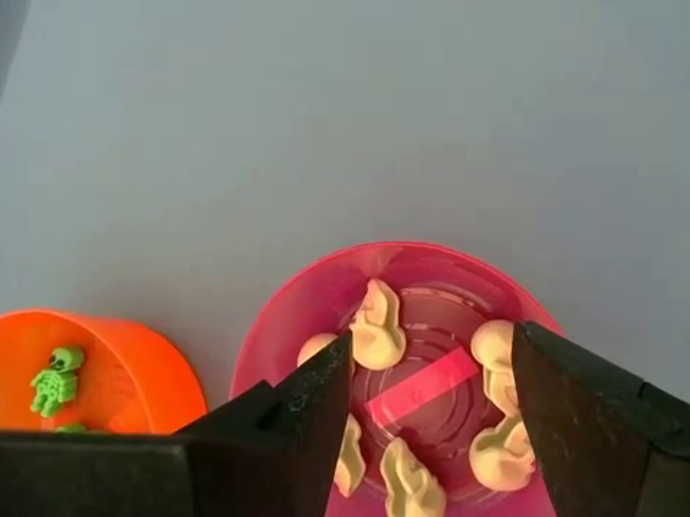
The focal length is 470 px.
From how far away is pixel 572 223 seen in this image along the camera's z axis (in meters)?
0.17

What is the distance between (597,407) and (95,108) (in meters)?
0.26

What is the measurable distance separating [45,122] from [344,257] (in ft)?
0.64

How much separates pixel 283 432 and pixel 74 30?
26.4 centimetres

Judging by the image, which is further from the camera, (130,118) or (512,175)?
(130,118)

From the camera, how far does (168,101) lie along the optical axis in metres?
0.23

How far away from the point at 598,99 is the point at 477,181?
0.05 m

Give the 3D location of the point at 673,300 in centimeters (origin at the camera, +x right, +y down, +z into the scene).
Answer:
(11.6, 1.5, 15.6)

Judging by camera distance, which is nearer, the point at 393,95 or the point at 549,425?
the point at 549,425

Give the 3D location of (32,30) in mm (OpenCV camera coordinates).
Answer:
(-163, -119, 254)

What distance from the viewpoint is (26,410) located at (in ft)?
0.77

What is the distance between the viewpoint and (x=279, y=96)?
20.7 cm

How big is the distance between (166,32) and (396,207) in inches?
5.57

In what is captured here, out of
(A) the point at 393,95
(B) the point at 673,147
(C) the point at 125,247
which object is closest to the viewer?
(B) the point at 673,147

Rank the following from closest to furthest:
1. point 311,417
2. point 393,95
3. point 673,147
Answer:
point 311,417, point 673,147, point 393,95

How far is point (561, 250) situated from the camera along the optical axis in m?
0.17

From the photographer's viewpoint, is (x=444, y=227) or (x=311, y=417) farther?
(x=444, y=227)

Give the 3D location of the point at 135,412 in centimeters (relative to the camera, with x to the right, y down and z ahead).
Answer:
(-9.9, 7.4, 22.7)

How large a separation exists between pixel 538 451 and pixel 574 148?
122 mm

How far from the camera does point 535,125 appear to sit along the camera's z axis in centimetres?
17.2

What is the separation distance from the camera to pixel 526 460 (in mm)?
153

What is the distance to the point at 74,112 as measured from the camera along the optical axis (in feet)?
0.80

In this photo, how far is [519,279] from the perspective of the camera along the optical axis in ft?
0.57
